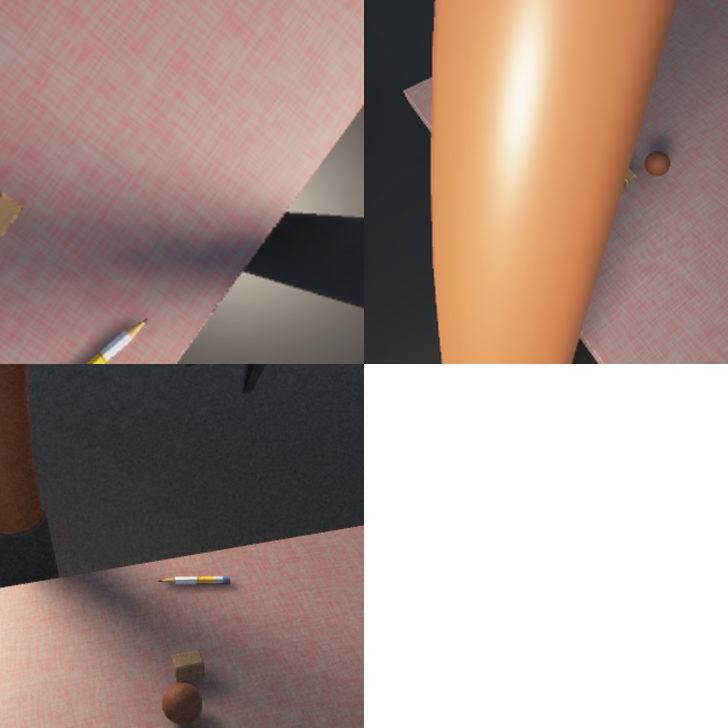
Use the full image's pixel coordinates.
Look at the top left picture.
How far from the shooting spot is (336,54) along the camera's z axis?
1.784ft

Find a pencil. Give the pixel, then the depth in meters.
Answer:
(102, 357), 0.455 meters

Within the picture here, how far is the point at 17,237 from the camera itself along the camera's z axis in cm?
44.0

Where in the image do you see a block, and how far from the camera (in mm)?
(0, 216), 414 mm

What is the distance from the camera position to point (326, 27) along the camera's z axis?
1.772 ft

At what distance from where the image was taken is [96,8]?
466mm

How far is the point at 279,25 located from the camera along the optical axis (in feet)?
1.719

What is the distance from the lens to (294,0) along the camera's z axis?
529 mm
